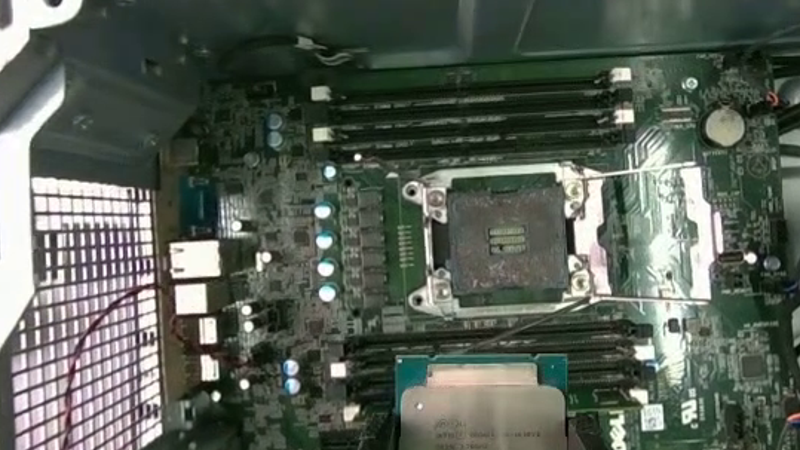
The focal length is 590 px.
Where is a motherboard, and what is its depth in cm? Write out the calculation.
Location: (579, 210)
Endpoints: (235, 295), (785, 277)
Size in the image = sqrt((785 - 235)^2 + (295 - 277)^2) = 550 px
Real size: about 28.1 cm
Depth = focal length * real size / size in the image = 590 * 28.1 / 550 = 30.1 cm
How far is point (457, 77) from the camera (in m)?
0.30
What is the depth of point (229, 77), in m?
0.30
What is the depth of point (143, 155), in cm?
24.5
